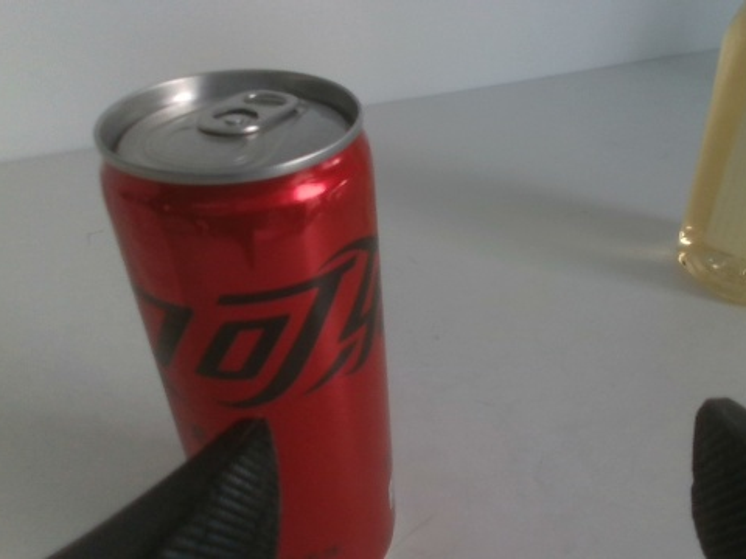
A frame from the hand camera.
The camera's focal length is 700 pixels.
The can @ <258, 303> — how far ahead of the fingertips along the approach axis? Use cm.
2.6 cm
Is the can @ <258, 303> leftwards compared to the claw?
yes
